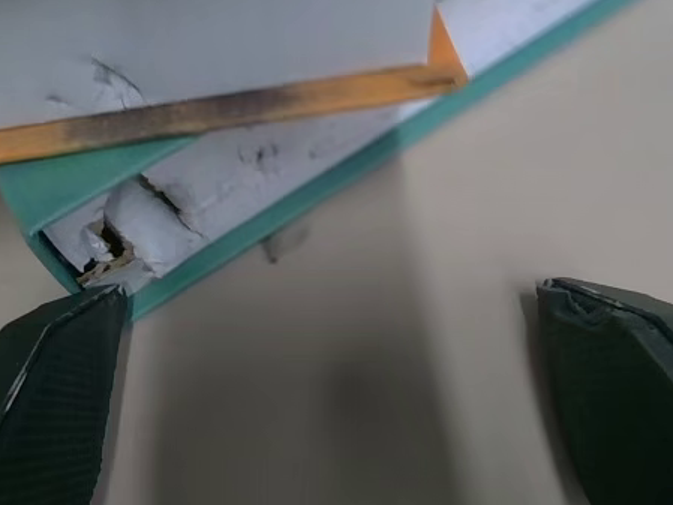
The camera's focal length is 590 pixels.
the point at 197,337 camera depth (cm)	10.4
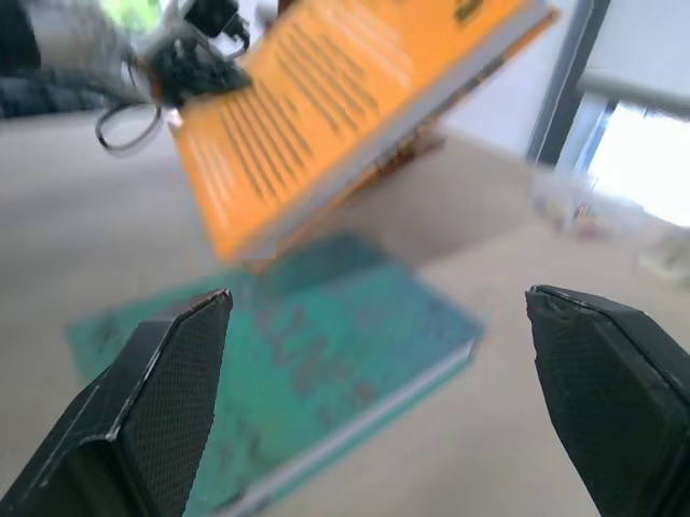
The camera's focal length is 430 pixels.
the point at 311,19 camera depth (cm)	32.2
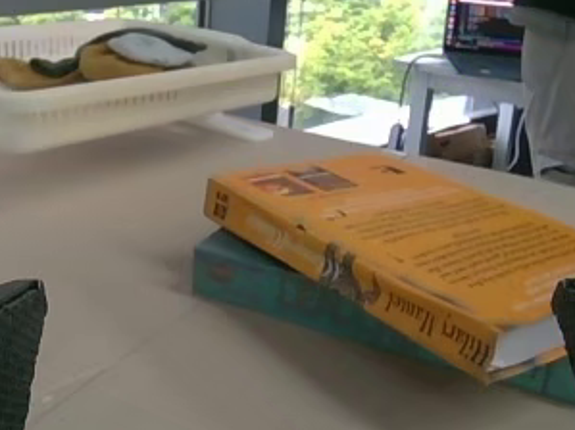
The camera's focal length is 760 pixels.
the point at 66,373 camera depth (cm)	36.2
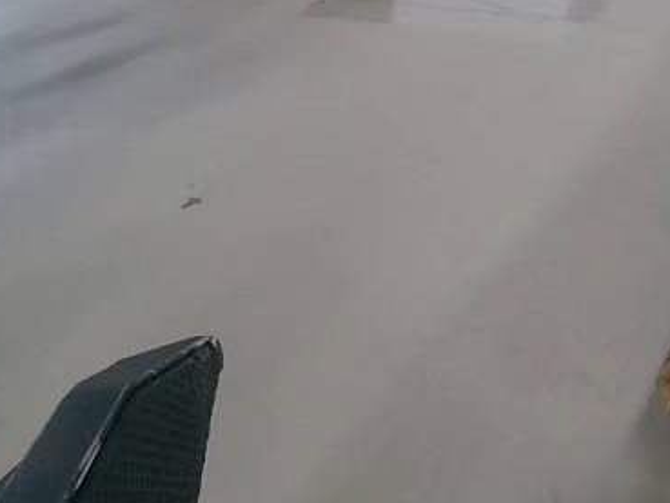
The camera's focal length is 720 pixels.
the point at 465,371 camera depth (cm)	19.4
